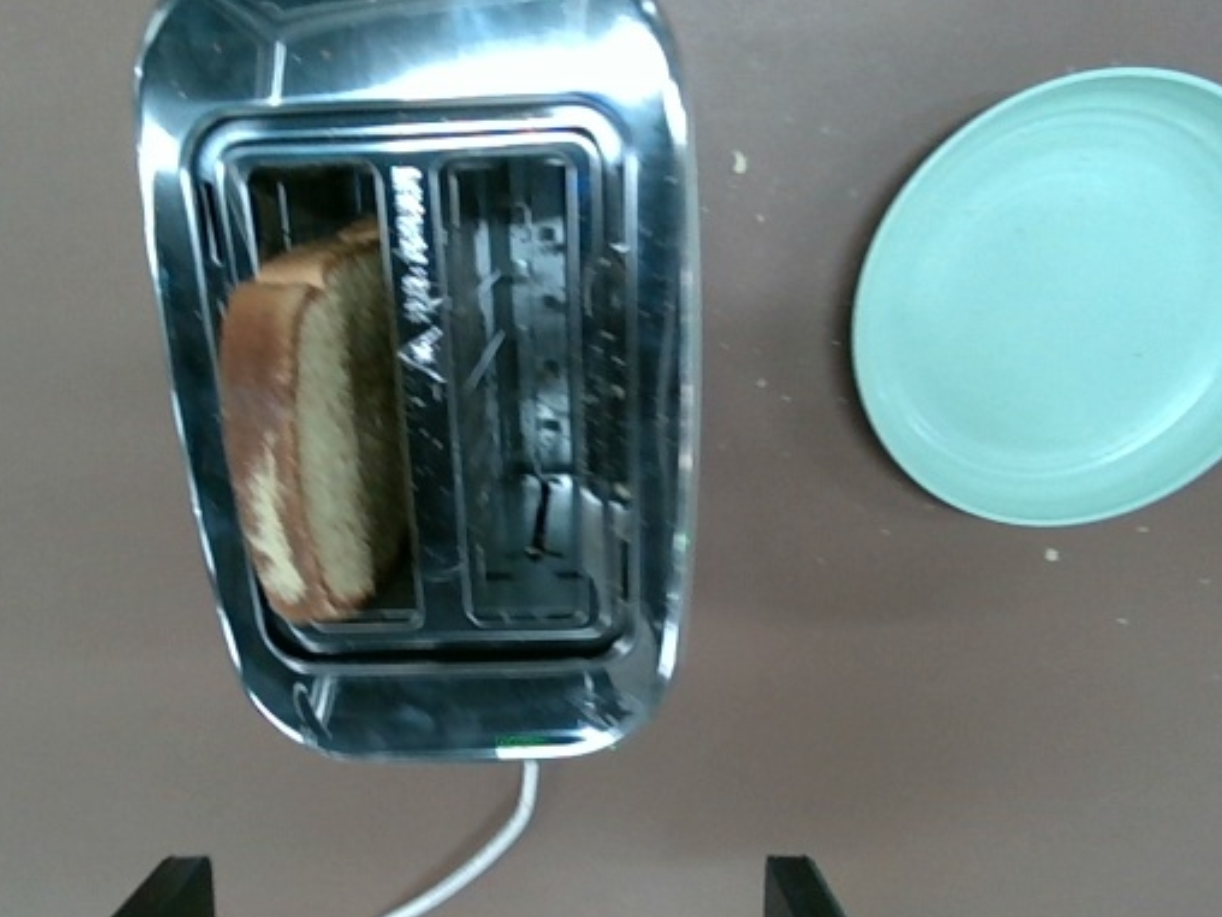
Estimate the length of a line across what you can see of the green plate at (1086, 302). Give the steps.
Actual size ≈ 19.9 cm
Edges: (1083, 73), (1083, 521)
Size in pixels = 521 - 73 = 448 px
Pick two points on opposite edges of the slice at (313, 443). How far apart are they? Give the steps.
Actual size ≈ 10.6 cm
Edges: (296, 248), (330, 620)
Size in pixels = √((330 - 296)² + (620 - 248)²) = 374 px
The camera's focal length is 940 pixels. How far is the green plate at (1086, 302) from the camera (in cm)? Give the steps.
Depth = focal length · actual size / size in pixels = 940 · 19.9 / 448 = 41.8 cm
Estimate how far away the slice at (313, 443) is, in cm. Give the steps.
Depth = focal length · actual size / size in pixels = 940 · 10.6 / 374 = 26.6 cm
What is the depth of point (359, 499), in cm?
28.0
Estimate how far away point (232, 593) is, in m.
0.293
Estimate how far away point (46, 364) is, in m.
0.455
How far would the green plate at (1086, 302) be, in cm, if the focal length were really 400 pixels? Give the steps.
Depth = focal length · actual size / size in pixels = 400 · 19.9 / 448 = 17.8 cm
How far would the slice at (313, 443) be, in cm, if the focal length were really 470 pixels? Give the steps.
Depth = focal length · actual size / size in pixels = 470 · 10.6 / 374 = 13.3 cm
